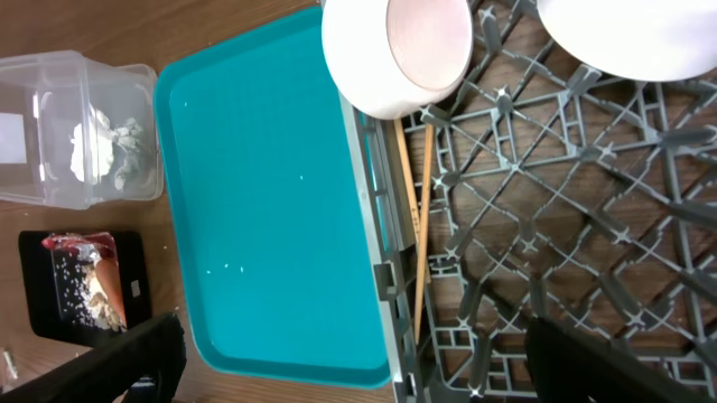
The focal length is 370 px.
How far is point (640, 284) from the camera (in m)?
0.29
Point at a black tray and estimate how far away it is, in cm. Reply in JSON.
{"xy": [56, 324], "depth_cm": 65.9}
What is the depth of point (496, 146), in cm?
31.8
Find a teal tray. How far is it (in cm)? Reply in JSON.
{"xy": [282, 302], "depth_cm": 44.4}
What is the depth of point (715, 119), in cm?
25.9
